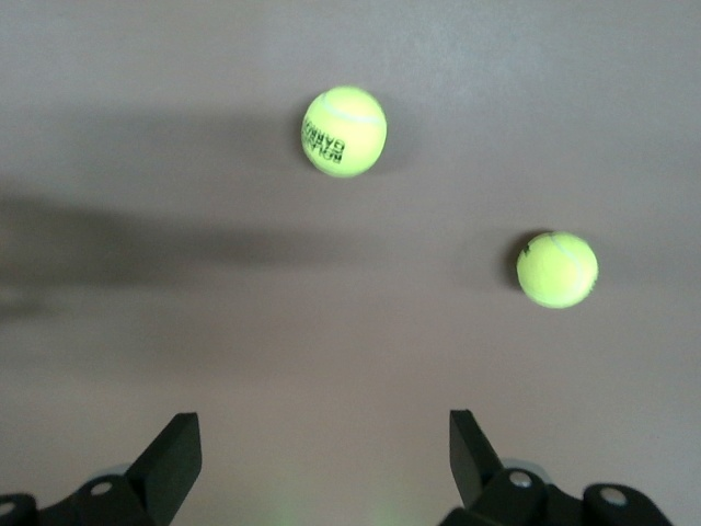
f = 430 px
As far as I can tell, point x=431, y=87 is 36.1 cm from the camera.
From the viewpoint of this photo, point x=269, y=322 is 44.3 cm away.
Between point x=264, y=330 and point x=443, y=477, the greater distance from the camera belongs to point x=443, y=477.
The z-distance from the camera to point x=75, y=271 is 41.5 cm.
Out of point x=177, y=482 and point x=41, y=84, closest to the camera is point x=177, y=482.
Point x=269, y=322 and point x=41, y=84 sit about 28.9 cm from each other.
The distance of point x=75, y=271 from point x=431, y=87 is about 38.0 cm.
